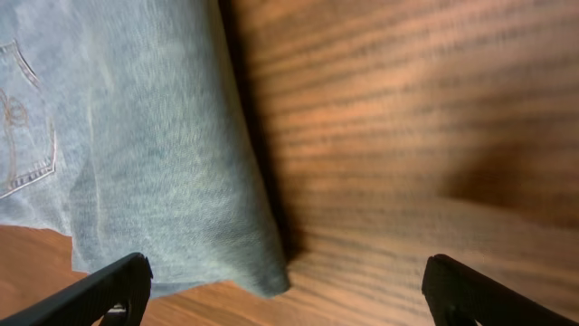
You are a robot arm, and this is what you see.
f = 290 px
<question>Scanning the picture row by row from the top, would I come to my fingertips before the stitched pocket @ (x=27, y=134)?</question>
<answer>No.</answer>
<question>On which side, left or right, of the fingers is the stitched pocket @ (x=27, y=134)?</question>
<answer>Left.</answer>
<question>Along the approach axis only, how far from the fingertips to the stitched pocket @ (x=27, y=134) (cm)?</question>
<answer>16.9 cm.</answer>
